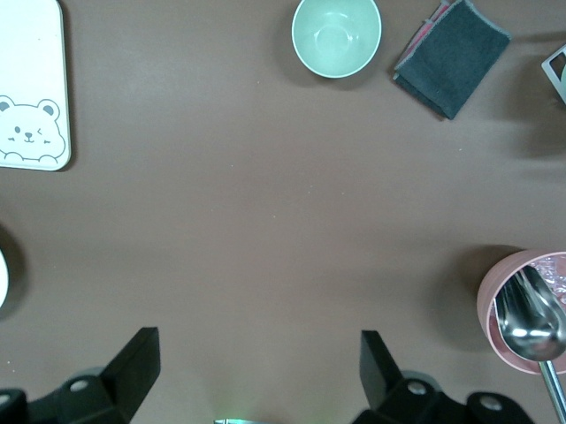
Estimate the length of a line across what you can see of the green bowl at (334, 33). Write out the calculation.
Physical size ≈ 11.7 cm
Edge pixels: (293, 39), (379, 39)
Size in pixels = 379 - 293 = 86 px
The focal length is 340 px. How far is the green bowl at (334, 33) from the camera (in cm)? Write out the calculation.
Depth = focal length * physical size / size in pixels = 340 * 11.7 / 86 = 46.3 cm
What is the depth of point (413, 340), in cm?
59.8
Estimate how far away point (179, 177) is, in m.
0.55
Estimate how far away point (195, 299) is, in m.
0.59
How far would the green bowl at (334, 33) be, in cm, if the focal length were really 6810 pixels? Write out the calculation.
Depth = focal length * physical size / size in pixels = 6810 * 11.7 / 86 = 926.5 cm
